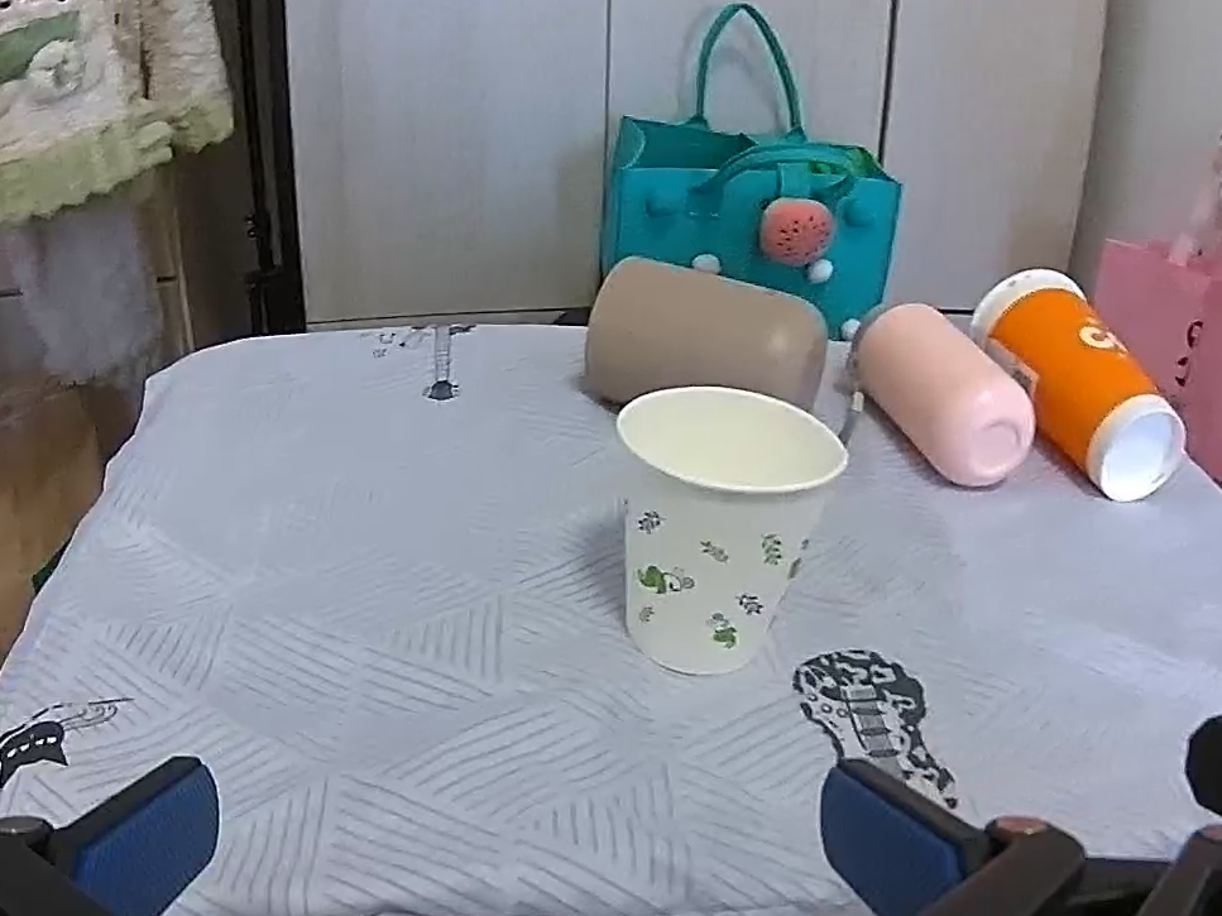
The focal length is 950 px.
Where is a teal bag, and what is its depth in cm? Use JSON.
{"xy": [690, 191], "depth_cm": 83.5}
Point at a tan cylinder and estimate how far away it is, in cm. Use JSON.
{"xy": [662, 327], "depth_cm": 43.2}
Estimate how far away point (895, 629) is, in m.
0.336
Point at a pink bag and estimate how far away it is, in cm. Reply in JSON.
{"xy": [1203, 322], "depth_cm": 81.7}
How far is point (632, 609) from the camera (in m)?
0.324
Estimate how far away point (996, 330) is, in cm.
48.7
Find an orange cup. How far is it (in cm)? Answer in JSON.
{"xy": [1098, 407], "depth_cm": 41.5}
